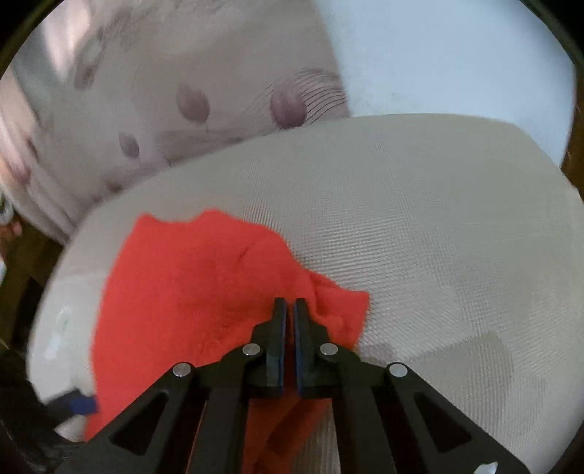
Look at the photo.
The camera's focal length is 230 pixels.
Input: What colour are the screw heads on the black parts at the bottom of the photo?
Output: Silver
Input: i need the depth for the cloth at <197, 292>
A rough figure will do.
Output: 13 cm
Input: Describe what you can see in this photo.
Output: A crumpled red cloth lies on a plain grey surface, with the black jaws of a gripper reaching over it from the bottom. Behind it is a pale surface, with some blurry rounded shapes toward the upper left.
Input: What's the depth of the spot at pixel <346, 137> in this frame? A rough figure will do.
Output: 26 cm
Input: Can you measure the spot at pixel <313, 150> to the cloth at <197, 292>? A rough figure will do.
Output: 22 cm
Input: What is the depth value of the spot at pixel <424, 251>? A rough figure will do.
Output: 14 cm
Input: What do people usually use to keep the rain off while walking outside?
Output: An umbrella
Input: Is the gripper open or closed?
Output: It looks closed or nearly closed
